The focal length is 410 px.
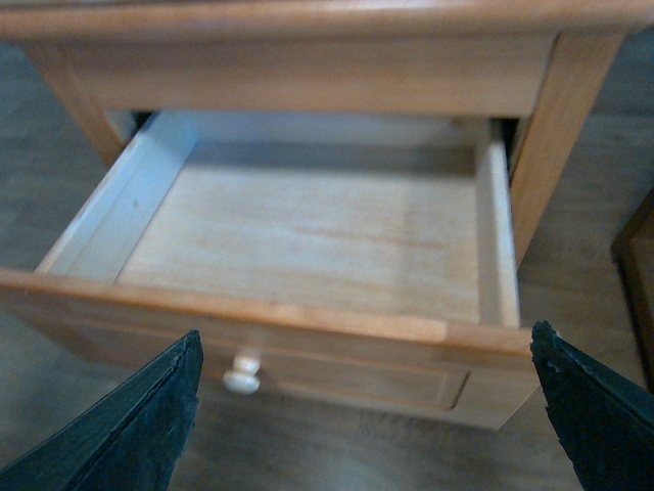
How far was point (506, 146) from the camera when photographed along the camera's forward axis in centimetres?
35.2

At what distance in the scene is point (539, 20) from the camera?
0.785 ft

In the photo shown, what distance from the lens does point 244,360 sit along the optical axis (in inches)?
11.05

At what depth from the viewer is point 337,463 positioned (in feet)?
1.774

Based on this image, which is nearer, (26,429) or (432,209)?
(432,209)

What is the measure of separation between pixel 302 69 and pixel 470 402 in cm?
26.4

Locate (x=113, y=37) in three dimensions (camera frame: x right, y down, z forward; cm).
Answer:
(-15.8, -15.8, 29.8)

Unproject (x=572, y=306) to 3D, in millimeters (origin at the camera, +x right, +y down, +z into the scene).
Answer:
(387, 88, 636)

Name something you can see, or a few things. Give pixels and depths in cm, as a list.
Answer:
- small round knob [242,377]: 27.3 cm
- drawer [307,323]: 22.4 cm

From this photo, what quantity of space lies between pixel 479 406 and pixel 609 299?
50.0 centimetres

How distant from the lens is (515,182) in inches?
13.91

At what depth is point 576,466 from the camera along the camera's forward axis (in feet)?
0.282

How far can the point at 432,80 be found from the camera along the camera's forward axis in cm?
29.1

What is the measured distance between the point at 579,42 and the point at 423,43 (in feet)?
0.315

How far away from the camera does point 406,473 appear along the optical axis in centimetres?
52.4

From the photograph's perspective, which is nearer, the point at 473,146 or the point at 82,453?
the point at 82,453

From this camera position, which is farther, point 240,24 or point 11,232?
point 11,232

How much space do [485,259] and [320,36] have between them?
0.678ft
